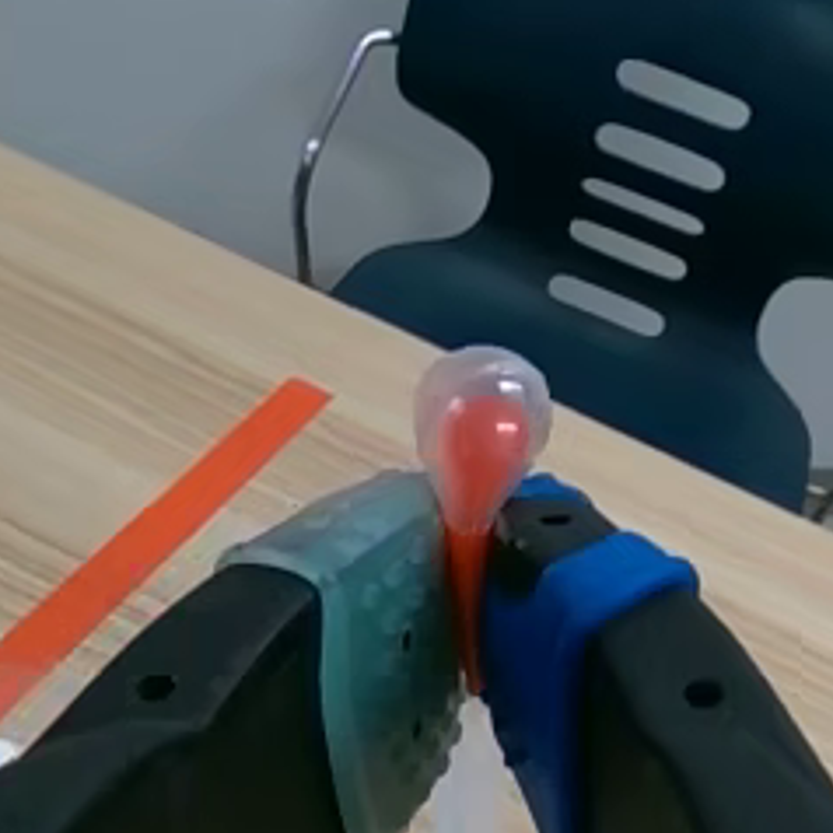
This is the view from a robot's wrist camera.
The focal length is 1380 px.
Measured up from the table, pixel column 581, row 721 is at 10.5 inches.
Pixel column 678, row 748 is 11.1 inches above the table.
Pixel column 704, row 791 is 11.2 inches above the table.
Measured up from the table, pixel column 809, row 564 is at 0.0 inches.
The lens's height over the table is 13.4 inches.
